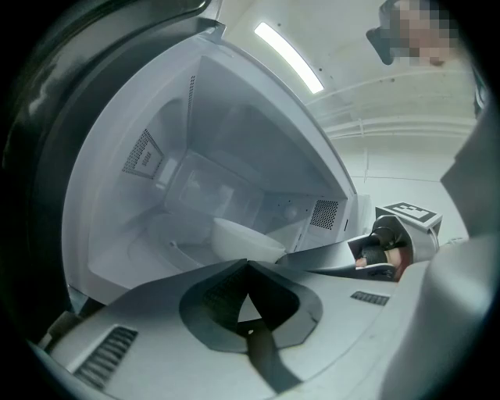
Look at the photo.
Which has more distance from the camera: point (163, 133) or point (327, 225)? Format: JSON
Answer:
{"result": "point (327, 225)"}
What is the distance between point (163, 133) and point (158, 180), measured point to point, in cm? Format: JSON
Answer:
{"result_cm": 12.7}
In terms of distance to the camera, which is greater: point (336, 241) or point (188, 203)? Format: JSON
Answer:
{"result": "point (188, 203)"}
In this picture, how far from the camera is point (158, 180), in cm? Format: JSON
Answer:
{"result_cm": 22.1}
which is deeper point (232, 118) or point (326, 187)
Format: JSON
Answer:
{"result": "point (326, 187)"}
